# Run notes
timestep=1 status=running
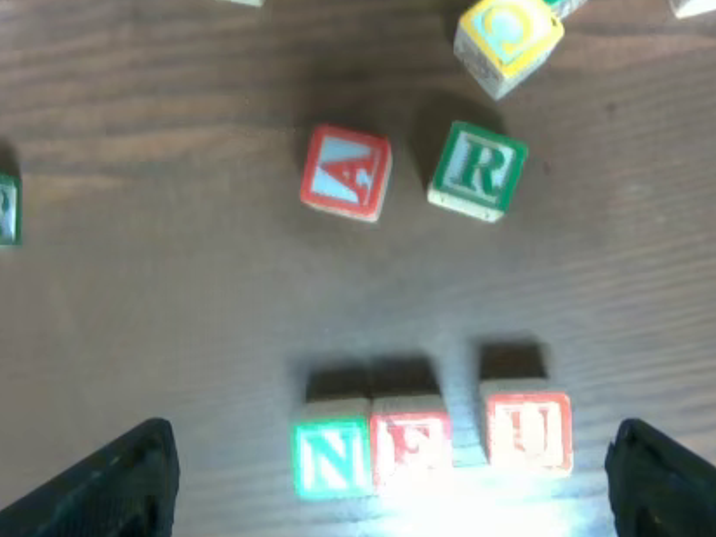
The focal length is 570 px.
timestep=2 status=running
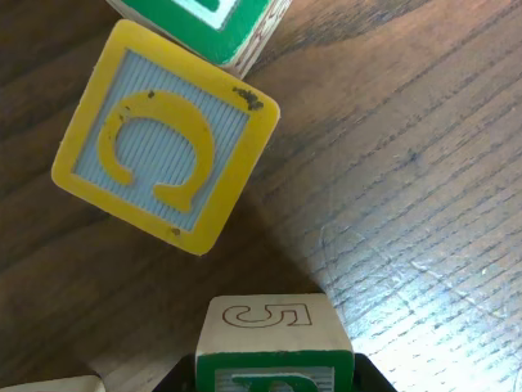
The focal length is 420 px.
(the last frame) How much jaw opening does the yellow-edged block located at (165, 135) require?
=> 0.029 meters
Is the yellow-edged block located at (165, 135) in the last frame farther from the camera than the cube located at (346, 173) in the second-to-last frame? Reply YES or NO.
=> NO
